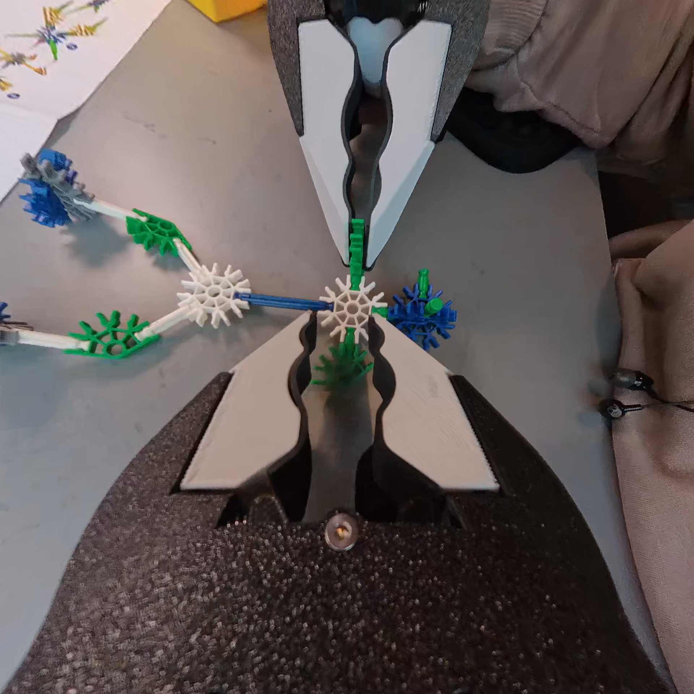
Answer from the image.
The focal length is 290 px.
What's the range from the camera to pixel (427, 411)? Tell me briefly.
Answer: Approximately 0.082 metres.
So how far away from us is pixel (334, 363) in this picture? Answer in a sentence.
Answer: The camera is 0.158 metres from pixel (334, 363).
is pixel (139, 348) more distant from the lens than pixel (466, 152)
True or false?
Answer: false
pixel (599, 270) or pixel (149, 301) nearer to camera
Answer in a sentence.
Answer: That's pixel (149, 301).
